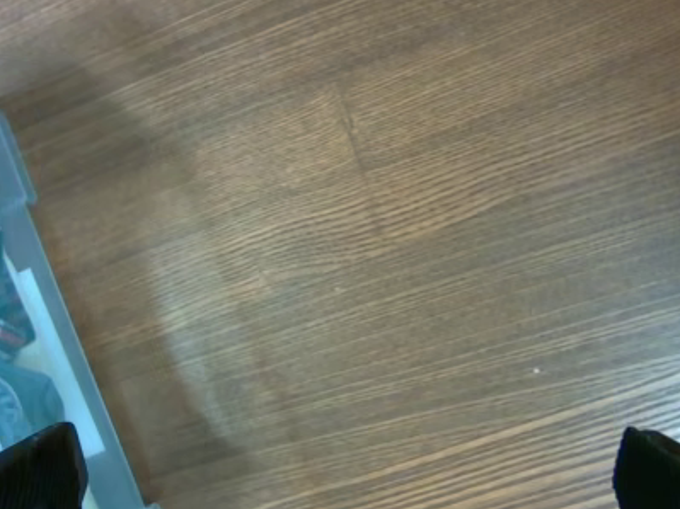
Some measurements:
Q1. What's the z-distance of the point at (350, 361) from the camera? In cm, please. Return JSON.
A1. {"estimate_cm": 32.3}

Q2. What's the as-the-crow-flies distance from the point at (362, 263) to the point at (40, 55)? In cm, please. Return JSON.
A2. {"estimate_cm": 24.3}

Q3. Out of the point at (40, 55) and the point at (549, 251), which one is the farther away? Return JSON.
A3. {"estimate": "point at (40, 55)"}

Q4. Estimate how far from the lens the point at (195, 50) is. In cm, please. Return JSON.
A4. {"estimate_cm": 33.7}

